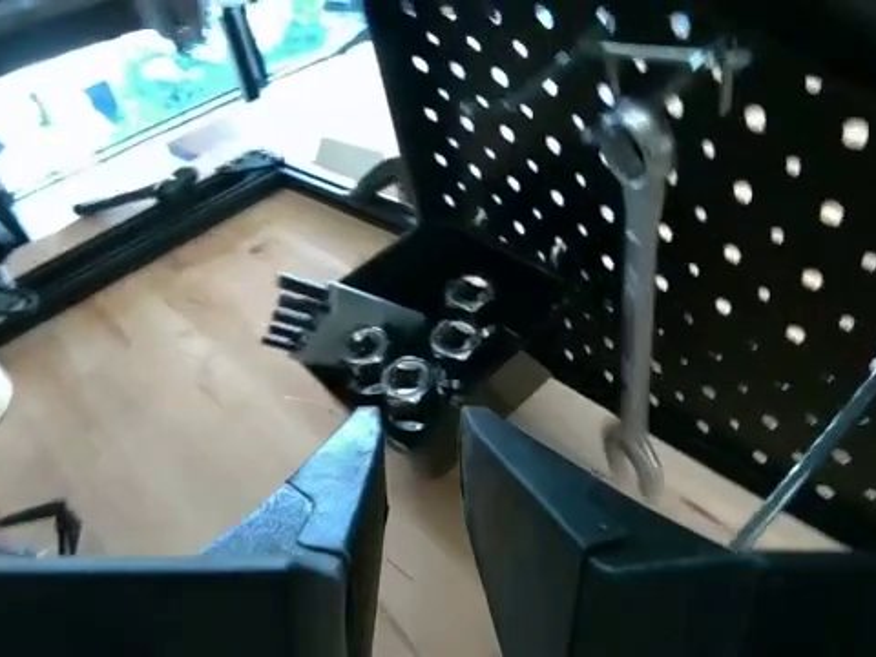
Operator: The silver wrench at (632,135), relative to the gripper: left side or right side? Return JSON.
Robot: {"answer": "right"}
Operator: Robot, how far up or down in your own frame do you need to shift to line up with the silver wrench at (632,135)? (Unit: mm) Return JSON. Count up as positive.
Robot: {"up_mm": 48}
